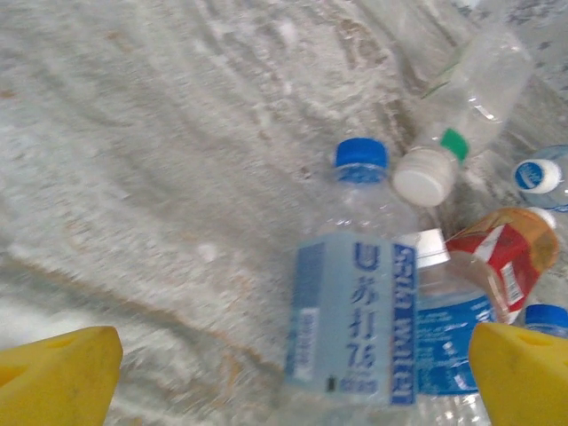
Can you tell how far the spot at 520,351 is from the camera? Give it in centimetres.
7.3
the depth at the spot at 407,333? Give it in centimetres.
16.8
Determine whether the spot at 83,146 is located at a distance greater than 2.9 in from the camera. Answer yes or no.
Yes
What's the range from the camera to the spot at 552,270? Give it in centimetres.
35.1
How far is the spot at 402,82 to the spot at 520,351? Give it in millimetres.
275
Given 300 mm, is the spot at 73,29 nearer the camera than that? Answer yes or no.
Yes
